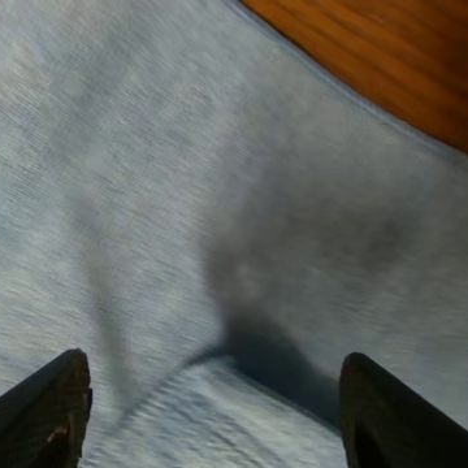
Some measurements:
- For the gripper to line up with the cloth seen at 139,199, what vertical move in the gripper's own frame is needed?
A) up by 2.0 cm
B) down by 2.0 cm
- A) up by 2.0 cm
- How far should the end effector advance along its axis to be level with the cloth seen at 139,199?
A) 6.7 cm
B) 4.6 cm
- A) 6.7 cm
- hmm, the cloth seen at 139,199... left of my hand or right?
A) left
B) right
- A) left
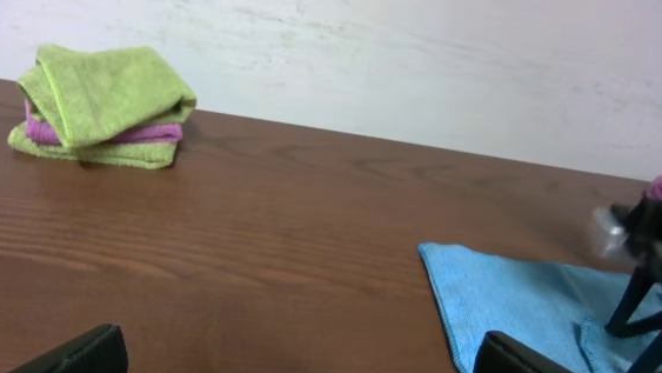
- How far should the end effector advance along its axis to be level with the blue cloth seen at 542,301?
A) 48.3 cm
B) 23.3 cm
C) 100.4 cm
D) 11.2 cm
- B) 23.3 cm
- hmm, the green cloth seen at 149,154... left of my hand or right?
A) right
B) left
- B) left
